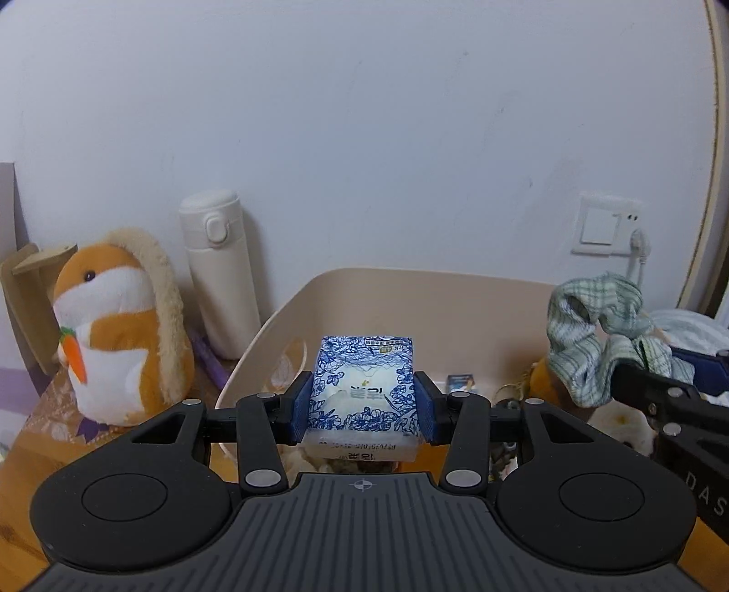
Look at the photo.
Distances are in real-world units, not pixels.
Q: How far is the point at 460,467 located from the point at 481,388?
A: 10.5 in.
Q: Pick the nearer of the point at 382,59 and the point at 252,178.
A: The point at 382,59.
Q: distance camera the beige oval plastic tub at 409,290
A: 11.2 in.
